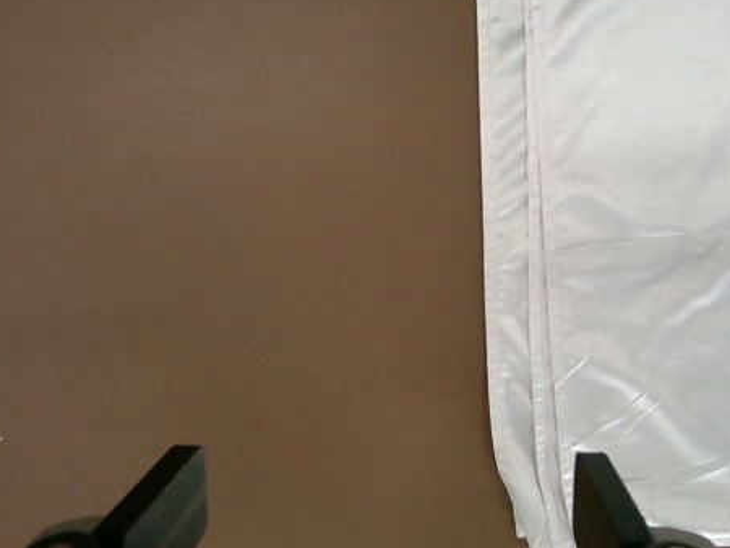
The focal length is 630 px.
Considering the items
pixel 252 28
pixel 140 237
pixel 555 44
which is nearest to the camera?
pixel 555 44

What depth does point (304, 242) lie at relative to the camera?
603 millimetres

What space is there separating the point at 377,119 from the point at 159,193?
21.8 cm

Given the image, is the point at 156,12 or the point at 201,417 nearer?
the point at 156,12

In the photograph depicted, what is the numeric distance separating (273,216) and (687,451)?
0.466m

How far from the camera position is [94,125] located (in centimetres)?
60.3

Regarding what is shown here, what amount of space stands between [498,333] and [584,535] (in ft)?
1.533

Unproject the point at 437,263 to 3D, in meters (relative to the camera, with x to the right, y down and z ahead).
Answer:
(0.069, -0.010, 0.590)

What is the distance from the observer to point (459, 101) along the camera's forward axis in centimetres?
55.1

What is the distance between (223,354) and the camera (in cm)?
64.3

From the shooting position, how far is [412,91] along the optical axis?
555 mm

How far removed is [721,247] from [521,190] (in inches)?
7.59

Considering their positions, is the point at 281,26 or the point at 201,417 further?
the point at 201,417

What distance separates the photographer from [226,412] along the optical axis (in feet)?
2.163

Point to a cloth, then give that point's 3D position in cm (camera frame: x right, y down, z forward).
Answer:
(717,172), at (31.8, -9.1, 53.2)

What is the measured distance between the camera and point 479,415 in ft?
2.047

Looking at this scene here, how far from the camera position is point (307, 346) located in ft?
2.065

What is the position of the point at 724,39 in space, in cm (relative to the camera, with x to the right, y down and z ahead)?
(31.1, -20.3, 50.4)
